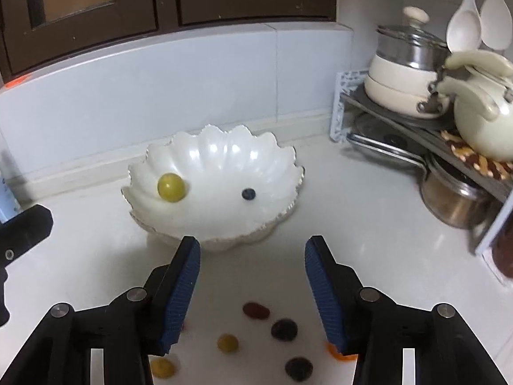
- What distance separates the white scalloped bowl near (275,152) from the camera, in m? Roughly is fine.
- Maybe 0.48 m.
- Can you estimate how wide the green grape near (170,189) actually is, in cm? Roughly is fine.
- The green grape near (170,189): about 5 cm.
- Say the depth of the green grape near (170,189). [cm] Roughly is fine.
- I'd say 42 cm.
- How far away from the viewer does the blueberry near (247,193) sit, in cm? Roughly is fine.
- Roughly 44 cm.
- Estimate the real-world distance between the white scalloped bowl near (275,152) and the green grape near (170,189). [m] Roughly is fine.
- They're about 0.19 m apart.
